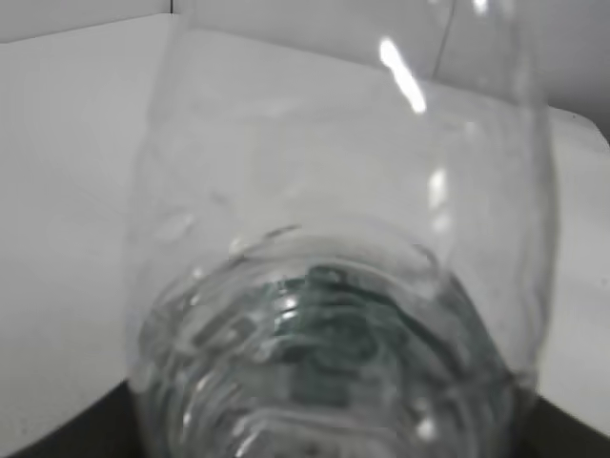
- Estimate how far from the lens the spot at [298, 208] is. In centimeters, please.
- 28.6 cm or so.
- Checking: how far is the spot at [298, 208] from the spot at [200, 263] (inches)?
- They're about 3.0 in apart.
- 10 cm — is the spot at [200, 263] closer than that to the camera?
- no
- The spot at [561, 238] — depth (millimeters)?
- The depth is 307 mm.
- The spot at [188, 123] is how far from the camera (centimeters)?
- Close to 36.0 cm.
